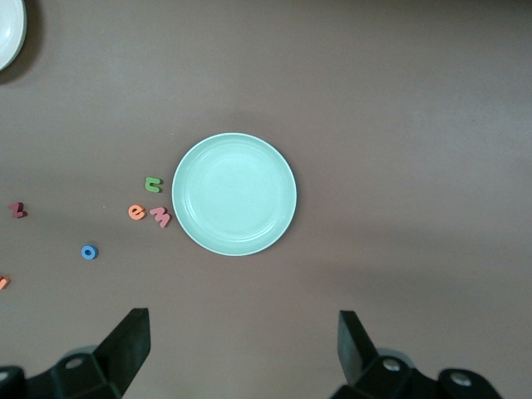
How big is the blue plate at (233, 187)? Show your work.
True span ≈ 19.8 cm
Opposite edges: (172, 194), (296, 194)
Apparent span = 296 - 172 = 124 px
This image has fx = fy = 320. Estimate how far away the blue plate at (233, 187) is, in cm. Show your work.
Distance from the camera = focal length · true span / apparent span = 320 · 19.8 / 124 = 51.1 cm
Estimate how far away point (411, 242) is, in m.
0.536
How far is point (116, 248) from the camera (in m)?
0.565
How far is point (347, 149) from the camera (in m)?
0.514
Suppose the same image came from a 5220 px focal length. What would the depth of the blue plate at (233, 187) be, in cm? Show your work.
Distance from the camera = focal length · true span / apparent span = 5220 · 19.8 / 124 = 833.5 cm
